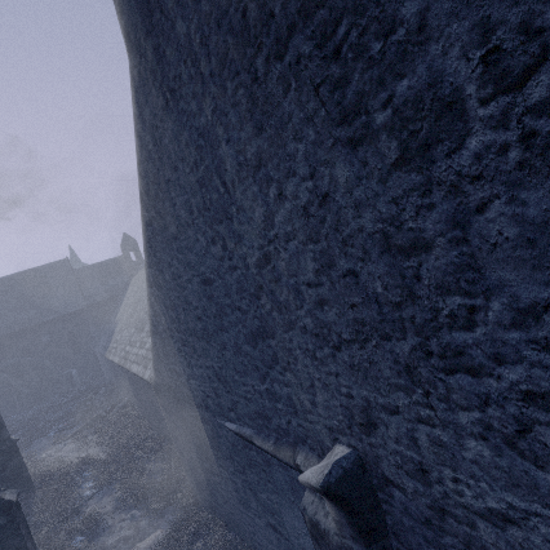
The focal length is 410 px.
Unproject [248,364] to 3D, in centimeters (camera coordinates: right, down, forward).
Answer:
(-33, 111, 524)

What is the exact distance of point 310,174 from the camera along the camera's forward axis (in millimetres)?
2754

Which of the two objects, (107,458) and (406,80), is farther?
(107,458)

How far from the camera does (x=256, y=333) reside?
4779mm

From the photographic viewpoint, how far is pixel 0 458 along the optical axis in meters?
14.7

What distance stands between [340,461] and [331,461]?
84 millimetres

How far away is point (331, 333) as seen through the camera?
325 centimetres

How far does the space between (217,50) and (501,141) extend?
8.49 feet

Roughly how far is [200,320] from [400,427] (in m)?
3.88

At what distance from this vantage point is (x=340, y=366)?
10.8 ft

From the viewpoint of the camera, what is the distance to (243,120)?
3.33 m

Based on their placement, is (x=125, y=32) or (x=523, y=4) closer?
(x=523, y=4)

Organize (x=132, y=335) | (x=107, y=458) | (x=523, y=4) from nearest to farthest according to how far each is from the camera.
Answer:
(x=523, y=4) → (x=107, y=458) → (x=132, y=335)

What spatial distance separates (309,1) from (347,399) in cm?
279

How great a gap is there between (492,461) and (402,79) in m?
1.97

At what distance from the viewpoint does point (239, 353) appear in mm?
5365

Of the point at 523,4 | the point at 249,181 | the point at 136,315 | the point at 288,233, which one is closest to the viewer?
the point at 523,4

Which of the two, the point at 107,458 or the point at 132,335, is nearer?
the point at 107,458

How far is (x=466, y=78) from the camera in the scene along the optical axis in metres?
1.59

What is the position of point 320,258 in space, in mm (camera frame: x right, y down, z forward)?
(332, -125, 3004)

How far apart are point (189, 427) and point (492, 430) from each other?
7.66 m

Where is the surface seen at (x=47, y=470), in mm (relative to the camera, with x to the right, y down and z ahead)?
(-8711, 7419, 16214)

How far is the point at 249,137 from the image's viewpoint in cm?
333
